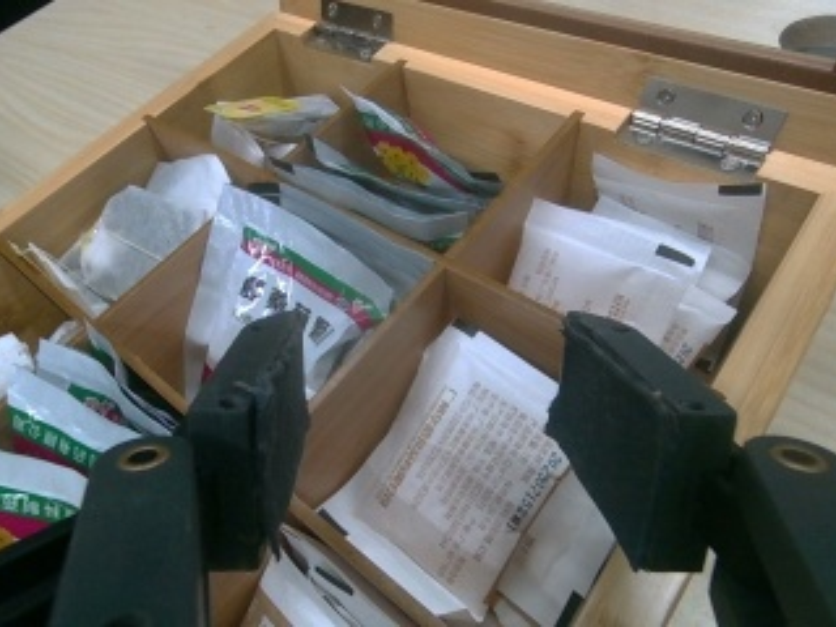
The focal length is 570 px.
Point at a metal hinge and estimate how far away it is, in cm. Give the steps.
Pixel: (706, 126)
Edge pixels: (693, 160), (710, 94)
Apparent span = sqrt((710 - 693)^2 + (160 - 94)^2) = 68 px
Actual span: about 1.9 cm
Distance = focal length * actual span / apparent span = 570 * 1.9 / 68 = 15.9 cm
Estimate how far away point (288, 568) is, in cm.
14.1
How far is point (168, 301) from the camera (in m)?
0.172
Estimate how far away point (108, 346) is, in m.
0.147
